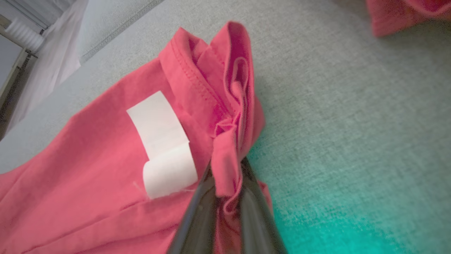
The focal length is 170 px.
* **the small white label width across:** 27 mm
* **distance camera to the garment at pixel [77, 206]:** 111 mm
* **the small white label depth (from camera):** 90 mm
